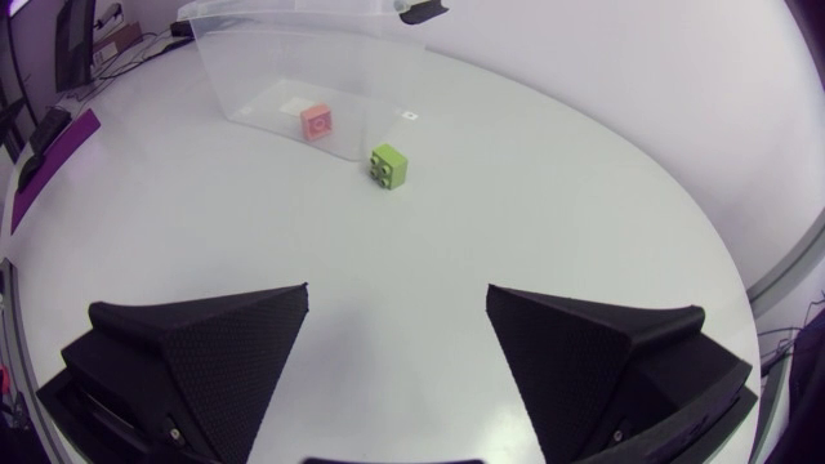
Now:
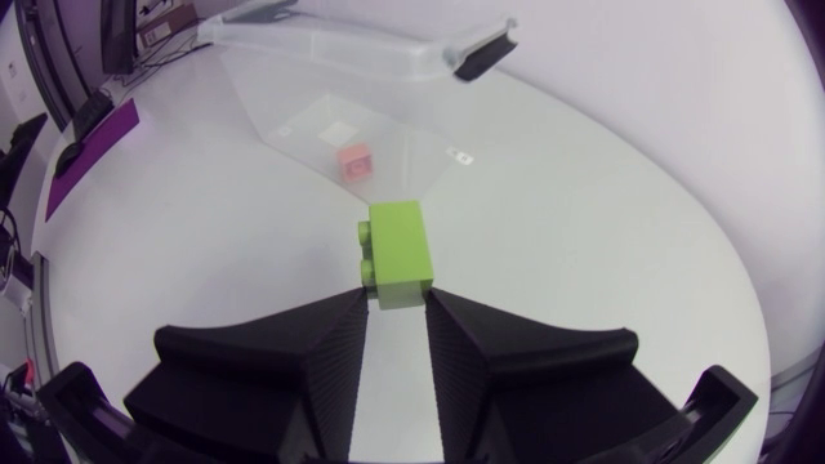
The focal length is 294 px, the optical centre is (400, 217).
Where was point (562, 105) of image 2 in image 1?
[495, 75]
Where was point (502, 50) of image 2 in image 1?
[437, 10]
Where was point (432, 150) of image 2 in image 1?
[384, 96]
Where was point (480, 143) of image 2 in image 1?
[423, 105]
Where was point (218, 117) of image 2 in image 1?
[180, 109]
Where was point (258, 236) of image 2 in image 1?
[231, 193]
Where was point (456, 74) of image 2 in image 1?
[403, 19]
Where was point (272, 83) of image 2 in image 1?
[245, 52]
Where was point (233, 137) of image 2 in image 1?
[198, 121]
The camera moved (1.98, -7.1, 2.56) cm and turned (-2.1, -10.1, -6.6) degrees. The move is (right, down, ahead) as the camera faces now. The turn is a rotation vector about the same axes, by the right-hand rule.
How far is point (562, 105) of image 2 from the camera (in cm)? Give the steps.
Same point in image 1: (495, 75)
Lens distortion: too large to triangulate
Estimated depth ≈ 42.5 cm
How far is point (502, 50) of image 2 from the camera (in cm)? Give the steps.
Same point in image 1: (437, 10)
Lens distortion: too large to triangulate
Estimated depth ≈ 17.9 cm
